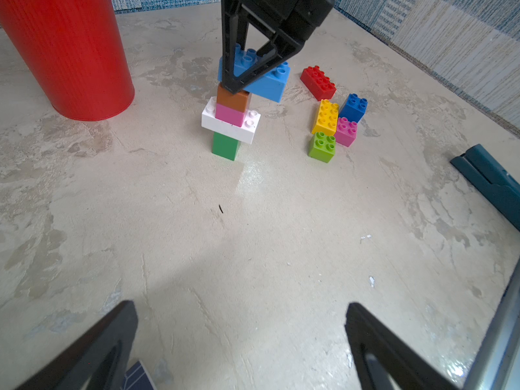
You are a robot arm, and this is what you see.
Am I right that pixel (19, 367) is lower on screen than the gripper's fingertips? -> Yes.
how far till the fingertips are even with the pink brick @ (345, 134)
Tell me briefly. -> Something like 27.3 cm.
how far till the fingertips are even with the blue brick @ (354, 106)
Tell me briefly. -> Something like 30.6 cm.
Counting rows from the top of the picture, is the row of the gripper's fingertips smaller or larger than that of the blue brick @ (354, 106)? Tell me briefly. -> The row number is larger for the gripper's fingertips.
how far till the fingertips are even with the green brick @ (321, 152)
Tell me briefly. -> Something like 23.8 cm.
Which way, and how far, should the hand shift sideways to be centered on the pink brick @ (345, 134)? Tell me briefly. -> 15.5 cm right, more or less.
